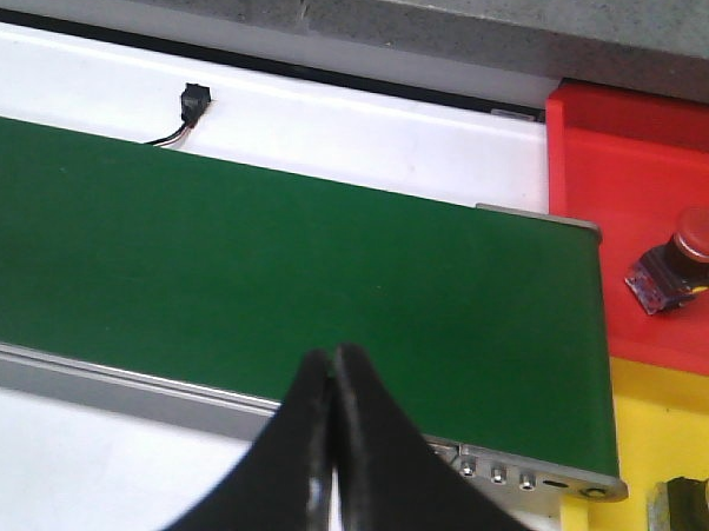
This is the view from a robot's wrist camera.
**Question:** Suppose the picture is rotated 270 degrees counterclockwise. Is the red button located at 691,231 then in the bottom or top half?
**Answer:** bottom

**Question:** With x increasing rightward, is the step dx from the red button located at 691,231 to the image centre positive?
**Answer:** no

